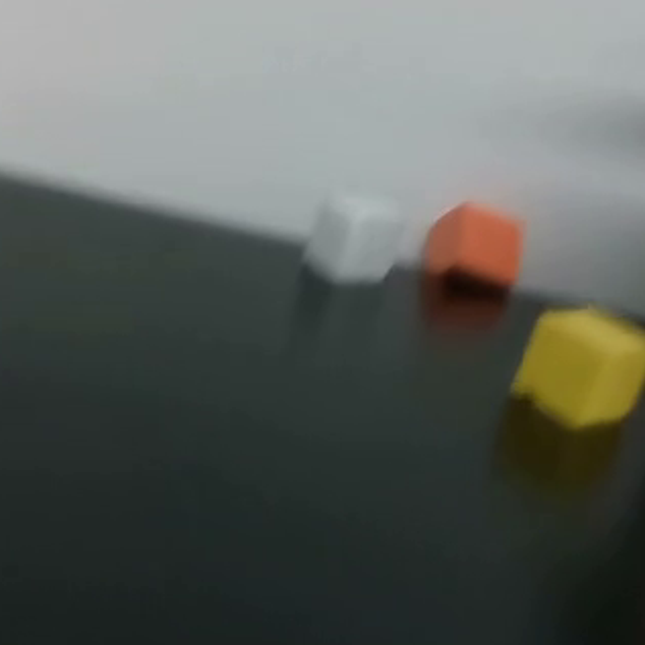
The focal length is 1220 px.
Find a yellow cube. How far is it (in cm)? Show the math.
Pixel: (587, 365)
Edges: (529, 345), (640, 392)
Span in the image = √((640 − 529)² + (392 − 345)²) = 121 px
True span ≈ 5.0 cm
Distance from the camera = focal length × true span ÷ span in the image = 1220 × 5.0 ÷ 121 = 50.4 cm
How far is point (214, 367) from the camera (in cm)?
45.9
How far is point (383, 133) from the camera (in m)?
0.630
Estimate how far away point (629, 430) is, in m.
0.513
